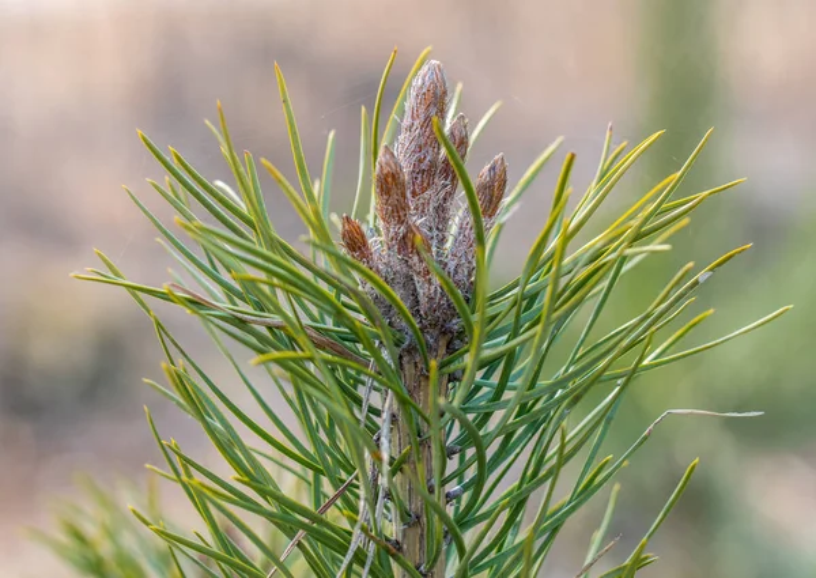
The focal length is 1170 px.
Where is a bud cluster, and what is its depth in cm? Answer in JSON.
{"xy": [426, 208], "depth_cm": 11.6}
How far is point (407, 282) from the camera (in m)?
0.12
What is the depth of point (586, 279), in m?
0.11
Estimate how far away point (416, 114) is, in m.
0.12
